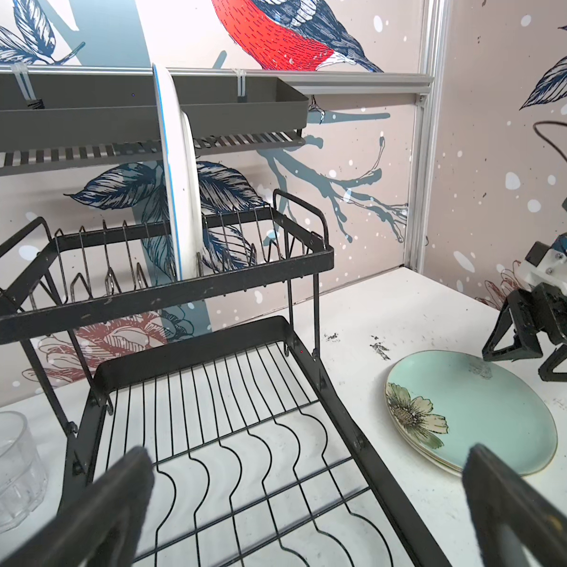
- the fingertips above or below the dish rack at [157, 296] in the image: below
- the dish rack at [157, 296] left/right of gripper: left
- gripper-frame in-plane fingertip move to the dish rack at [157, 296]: left: 4.3 inches, down: 1.3 inches
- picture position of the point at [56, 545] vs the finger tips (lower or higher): lower
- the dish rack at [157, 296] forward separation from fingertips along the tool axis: 5.9 inches
